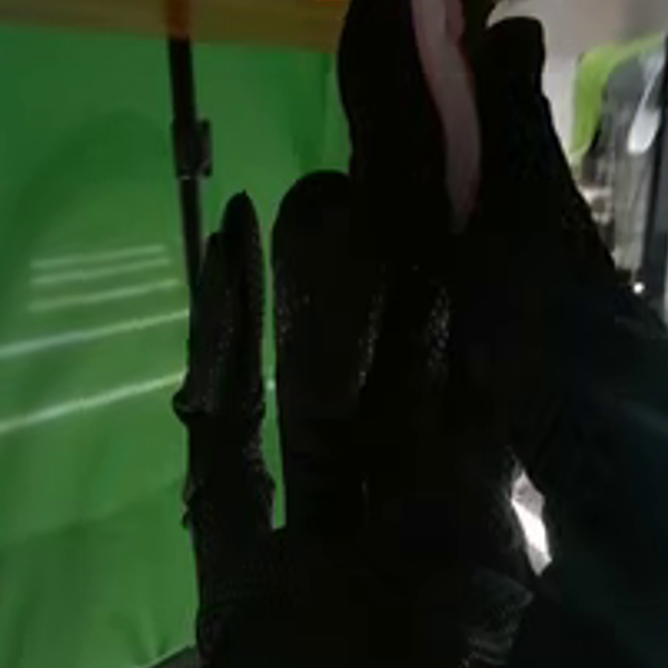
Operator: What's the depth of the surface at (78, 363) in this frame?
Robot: 111.2 cm
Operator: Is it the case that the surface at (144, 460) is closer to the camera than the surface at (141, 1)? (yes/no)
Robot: no
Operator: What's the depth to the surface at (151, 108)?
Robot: 109.9 cm
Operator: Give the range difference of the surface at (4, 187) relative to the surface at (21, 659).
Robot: -15.6 cm
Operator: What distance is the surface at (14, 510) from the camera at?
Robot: 109.3 cm
